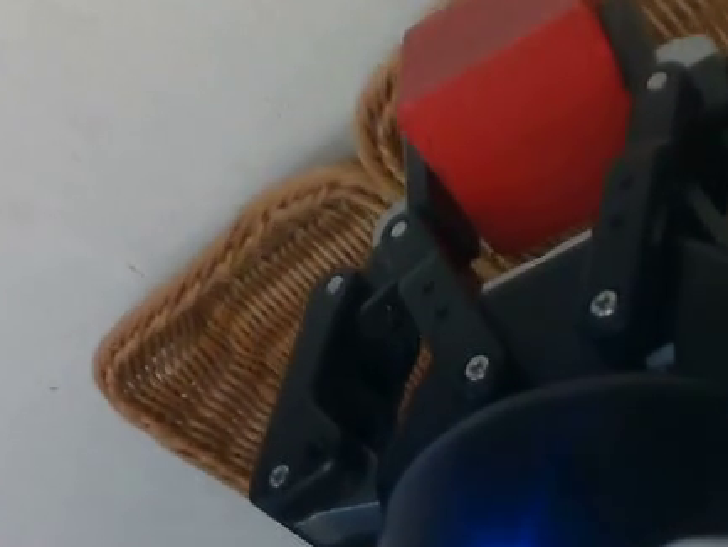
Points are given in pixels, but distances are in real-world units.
(1) Distance of pixel 288,95 relative to pixel 364,202? Answer in a sentence.
Solution: Pixel 364,202 and pixel 288,95 are 0.078 m apart.
(2) Okay, pixel 194,354 versus pixel 288,95: which one's closer to the camera? Answer in a sentence.
Solution: Of pixel 194,354 and pixel 288,95, nearest the camera position is pixel 288,95.
(3) Depth to pixel 364,202, please. Answer in a sentence.
Solution: The distance from the camera to pixel 364,202 is 0.396 m.
(4) camera to pixel 333,159 distance pls
Answer in a sentence.
Solution: The depth at pixel 333,159 is 0.462 m.
(5) Range to pixel 221,185? Answer in a sentence.
Solution: Pixel 221,185 appears at a camera distance of 0.482 m.
(6) What distance is pixel 180,187 from the camera at? Answer in a sentence.
Solution: The distance from the camera to pixel 180,187 is 0.487 m.
